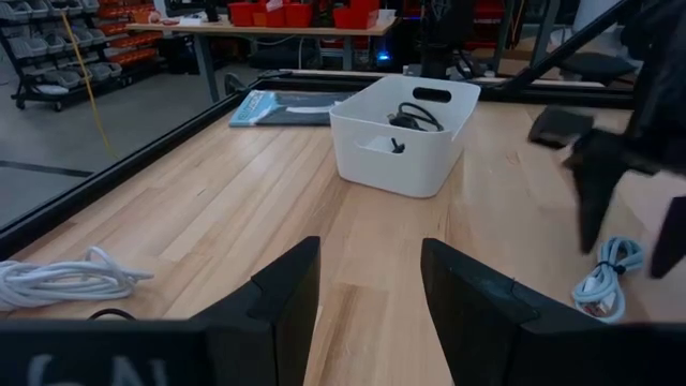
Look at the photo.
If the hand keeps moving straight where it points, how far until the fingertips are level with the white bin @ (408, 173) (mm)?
262mm
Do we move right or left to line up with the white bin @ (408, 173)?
right
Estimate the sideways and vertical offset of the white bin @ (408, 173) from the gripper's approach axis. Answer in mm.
56mm right, 48mm down
